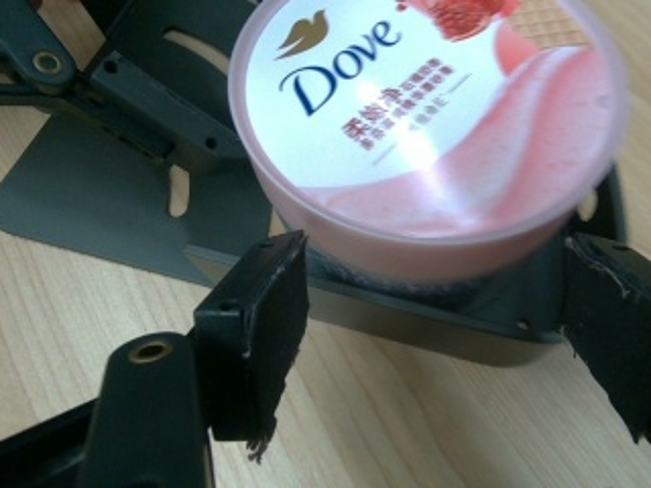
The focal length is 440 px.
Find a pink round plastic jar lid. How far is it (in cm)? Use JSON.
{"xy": [430, 110], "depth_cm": 8.7}
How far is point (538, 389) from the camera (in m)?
0.149
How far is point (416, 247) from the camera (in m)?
0.076
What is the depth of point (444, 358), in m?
0.152
